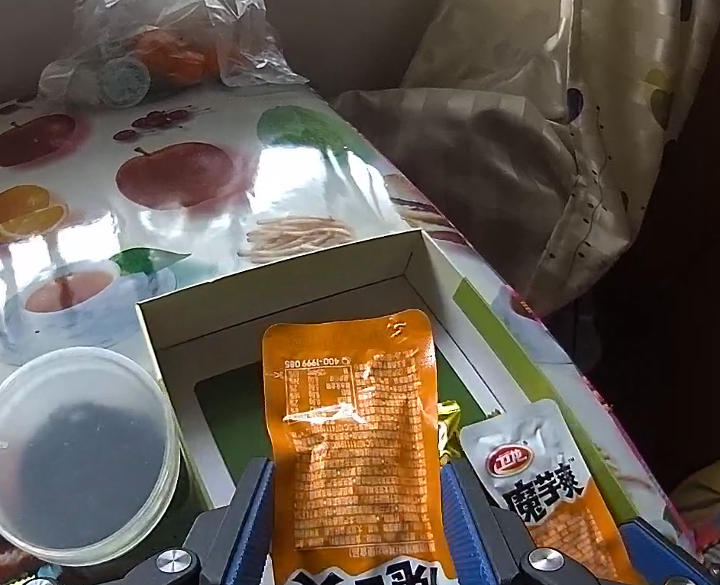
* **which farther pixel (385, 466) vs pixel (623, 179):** pixel (623, 179)
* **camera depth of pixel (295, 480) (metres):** 0.116
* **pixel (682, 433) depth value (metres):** 0.743
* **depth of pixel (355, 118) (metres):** 0.593
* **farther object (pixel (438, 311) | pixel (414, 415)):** pixel (438, 311)
